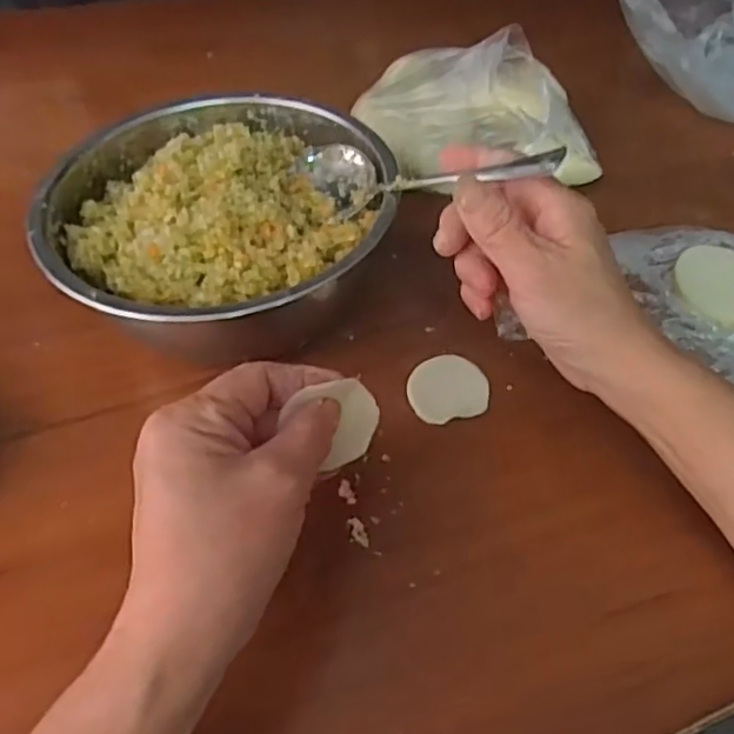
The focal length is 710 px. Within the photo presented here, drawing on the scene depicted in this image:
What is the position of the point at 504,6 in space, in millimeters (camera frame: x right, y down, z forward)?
(191, -510, 926)

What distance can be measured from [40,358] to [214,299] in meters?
0.134

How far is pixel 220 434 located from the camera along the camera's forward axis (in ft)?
0.951

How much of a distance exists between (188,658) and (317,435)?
0.294ft

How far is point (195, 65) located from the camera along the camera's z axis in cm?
93.4

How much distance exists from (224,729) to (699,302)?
0.329 meters

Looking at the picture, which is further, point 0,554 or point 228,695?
point 0,554

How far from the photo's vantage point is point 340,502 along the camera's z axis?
37.1 centimetres

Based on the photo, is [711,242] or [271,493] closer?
[271,493]

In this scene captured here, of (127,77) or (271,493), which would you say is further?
(127,77)

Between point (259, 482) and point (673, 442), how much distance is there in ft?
0.595

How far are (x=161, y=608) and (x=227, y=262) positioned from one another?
0.176m

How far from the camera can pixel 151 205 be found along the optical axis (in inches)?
15.90

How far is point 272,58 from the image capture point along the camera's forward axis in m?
0.955

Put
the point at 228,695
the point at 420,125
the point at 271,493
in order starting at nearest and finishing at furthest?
the point at 271,493
the point at 228,695
the point at 420,125

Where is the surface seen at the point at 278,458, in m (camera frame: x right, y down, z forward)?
(-0.032, 0.033, 0.288)

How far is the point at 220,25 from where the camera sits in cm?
91.0

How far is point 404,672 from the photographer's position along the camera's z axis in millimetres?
326

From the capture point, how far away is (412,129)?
498 millimetres

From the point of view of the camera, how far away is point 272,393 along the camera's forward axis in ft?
1.049

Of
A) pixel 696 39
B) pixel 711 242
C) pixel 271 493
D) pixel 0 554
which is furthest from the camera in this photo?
pixel 696 39

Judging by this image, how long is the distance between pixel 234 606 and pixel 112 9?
0.808 metres

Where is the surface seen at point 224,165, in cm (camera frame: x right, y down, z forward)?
(-7.9, -11.6, 40.9)
